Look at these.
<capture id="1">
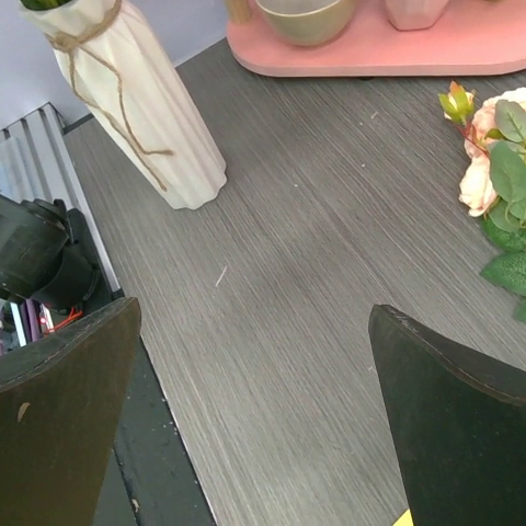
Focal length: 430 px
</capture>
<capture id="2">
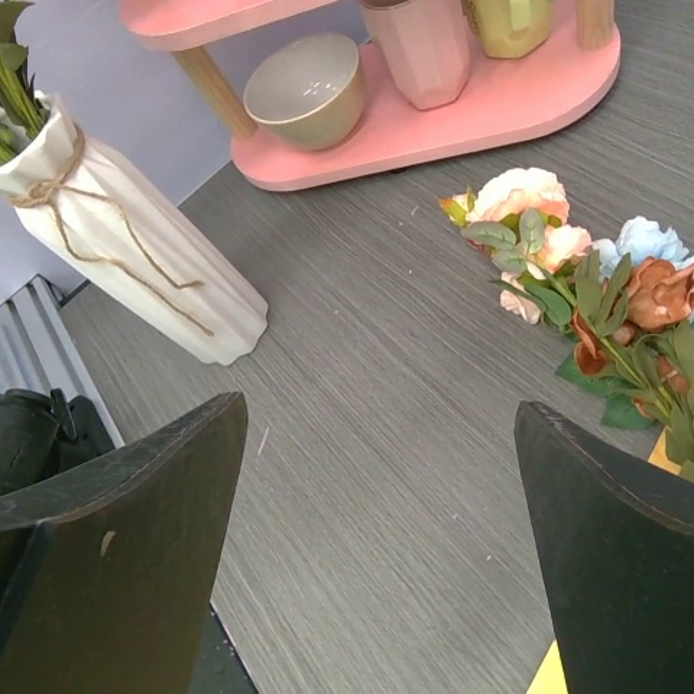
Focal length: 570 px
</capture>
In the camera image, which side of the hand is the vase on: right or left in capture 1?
left
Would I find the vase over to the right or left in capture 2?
left
